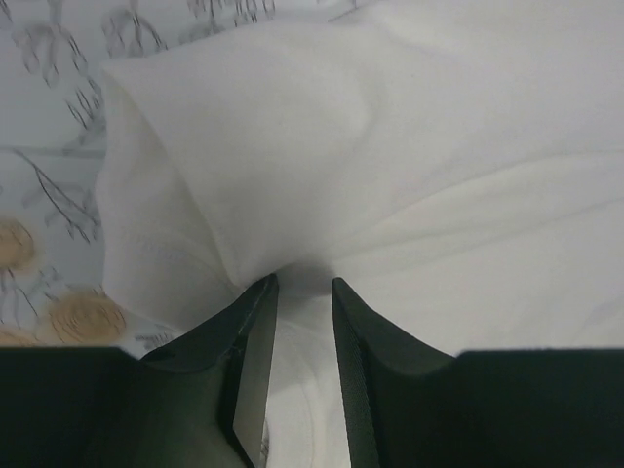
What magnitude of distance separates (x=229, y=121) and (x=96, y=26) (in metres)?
0.044

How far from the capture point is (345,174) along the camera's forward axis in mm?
132

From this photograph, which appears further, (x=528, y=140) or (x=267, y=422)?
(x=267, y=422)

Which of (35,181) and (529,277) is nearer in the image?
(35,181)

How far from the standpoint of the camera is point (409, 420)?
0.164ft

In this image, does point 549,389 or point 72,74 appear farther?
point 72,74

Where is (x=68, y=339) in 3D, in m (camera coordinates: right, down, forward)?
(-0.093, 0.040, 0.150)

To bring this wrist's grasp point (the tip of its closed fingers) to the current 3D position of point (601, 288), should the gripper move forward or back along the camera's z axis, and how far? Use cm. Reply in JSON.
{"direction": "forward", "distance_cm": 2.5}

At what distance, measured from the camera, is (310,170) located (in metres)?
0.130

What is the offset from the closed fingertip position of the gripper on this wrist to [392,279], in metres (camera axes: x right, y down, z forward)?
(0.037, -0.001, 0.005)

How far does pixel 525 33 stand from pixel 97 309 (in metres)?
0.179

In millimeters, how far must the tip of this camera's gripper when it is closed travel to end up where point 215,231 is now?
38

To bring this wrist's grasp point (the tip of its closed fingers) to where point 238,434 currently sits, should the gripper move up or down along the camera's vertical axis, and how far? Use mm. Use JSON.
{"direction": "down", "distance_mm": 21}

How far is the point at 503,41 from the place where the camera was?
123 millimetres

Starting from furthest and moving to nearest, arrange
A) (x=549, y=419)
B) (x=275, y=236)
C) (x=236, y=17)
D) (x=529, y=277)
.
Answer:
(x=529, y=277)
(x=275, y=236)
(x=236, y=17)
(x=549, y=419)

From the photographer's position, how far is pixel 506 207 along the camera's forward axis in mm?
148

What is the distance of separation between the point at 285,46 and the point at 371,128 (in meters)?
0.038

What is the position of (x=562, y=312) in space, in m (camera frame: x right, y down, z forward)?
(0.120, 0.035, 0.177)

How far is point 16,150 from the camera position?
117mm

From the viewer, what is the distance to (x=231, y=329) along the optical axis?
0.297 ft

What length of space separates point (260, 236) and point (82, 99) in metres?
0.070

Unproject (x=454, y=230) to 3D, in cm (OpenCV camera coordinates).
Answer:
(5.9, -0.3, 14.9)

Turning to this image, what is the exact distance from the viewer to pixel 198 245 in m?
0.137

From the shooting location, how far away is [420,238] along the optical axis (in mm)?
148

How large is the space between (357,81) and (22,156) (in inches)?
4.23

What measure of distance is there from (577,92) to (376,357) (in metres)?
0.127

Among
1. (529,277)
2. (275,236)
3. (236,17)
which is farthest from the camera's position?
(529,277)
